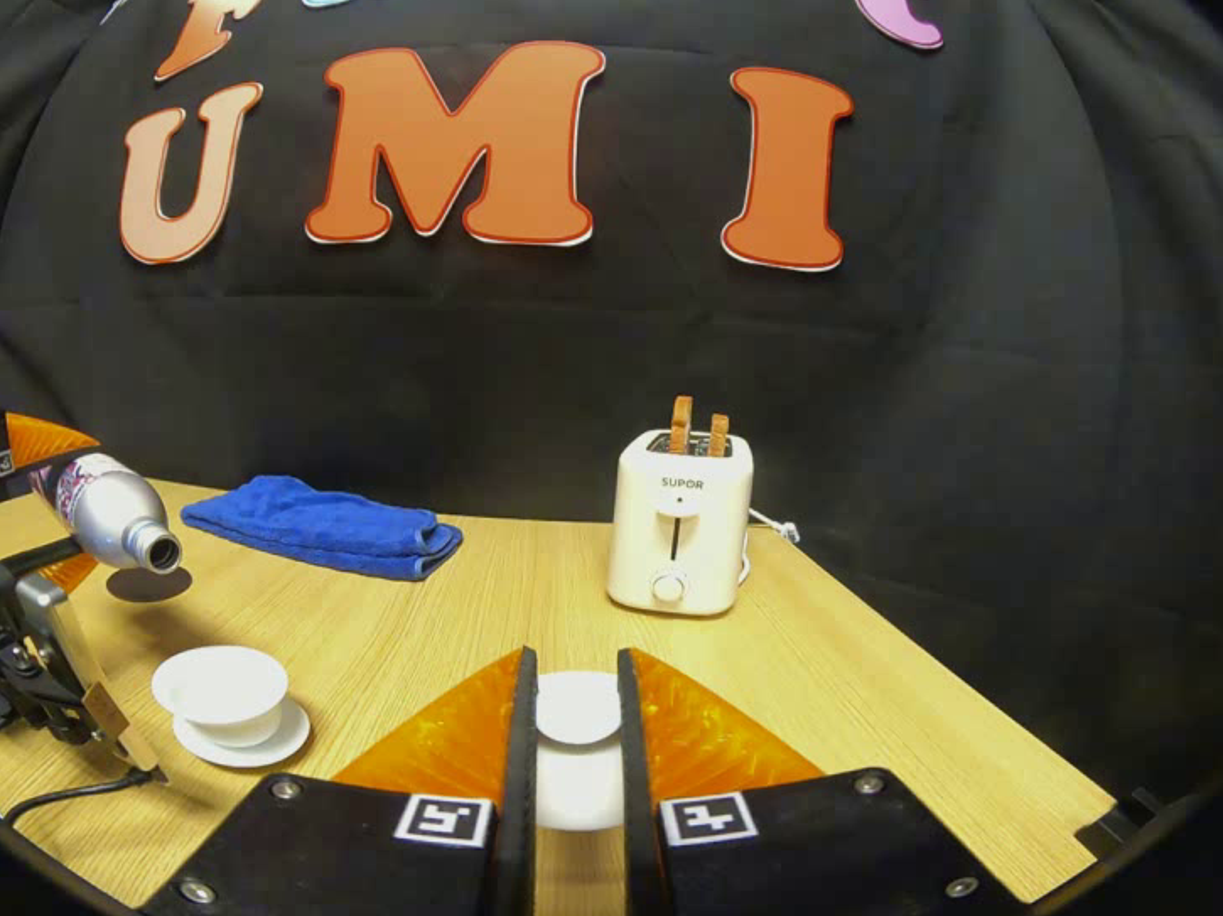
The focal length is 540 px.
1. Can I get the width of the toaster?
4.7in
2. The toaster and the blue cloth: which one is nearer to the camera?
the toaster
3. How far is the blue cloth at <290, 520> away from the toaster at <680, 508>?
18.6in
